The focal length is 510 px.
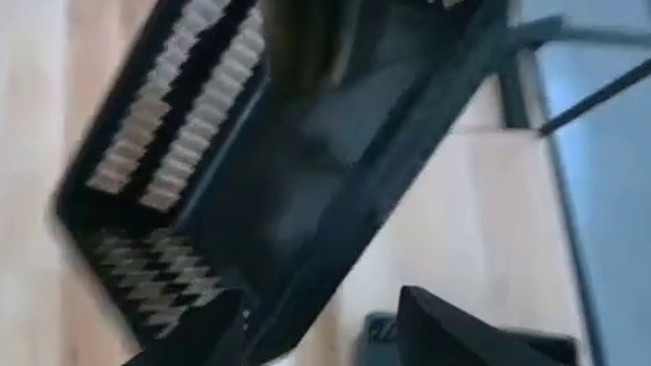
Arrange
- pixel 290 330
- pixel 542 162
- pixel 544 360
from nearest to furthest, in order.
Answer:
pixel 544 360
pixel 290 330
pixel 542 162

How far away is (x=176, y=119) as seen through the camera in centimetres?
20.5

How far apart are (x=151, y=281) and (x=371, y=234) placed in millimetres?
97

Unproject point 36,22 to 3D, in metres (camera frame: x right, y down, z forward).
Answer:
(-0.240, -0.134, 0.408)

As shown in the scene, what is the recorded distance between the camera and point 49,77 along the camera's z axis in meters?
0.397

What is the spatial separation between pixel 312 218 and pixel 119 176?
0.083m

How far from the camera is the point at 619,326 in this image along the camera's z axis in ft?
4.812

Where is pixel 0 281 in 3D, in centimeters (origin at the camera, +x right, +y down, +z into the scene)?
(-23.5, 7.0, 34.0)

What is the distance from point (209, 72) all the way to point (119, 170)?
54 mm

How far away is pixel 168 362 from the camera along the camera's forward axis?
0.221ft

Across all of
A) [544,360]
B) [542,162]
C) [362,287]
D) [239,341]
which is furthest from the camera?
[542,162]

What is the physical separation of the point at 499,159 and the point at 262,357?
0.345 metres

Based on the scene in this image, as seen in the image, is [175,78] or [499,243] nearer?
[175,78]

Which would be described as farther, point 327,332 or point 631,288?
point 631,288

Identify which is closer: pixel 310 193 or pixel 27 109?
pixel 310 193

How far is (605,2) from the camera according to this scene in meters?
1.866

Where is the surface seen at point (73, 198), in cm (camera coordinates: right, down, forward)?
(-10.1, 0.6, 19.4)

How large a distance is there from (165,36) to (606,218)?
64.98 inches

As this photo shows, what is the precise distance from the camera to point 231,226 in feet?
0.682

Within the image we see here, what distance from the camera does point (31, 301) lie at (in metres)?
0.342

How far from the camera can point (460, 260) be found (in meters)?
0.401

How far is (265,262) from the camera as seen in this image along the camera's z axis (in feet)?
0.637

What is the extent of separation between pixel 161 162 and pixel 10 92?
10.19 inches
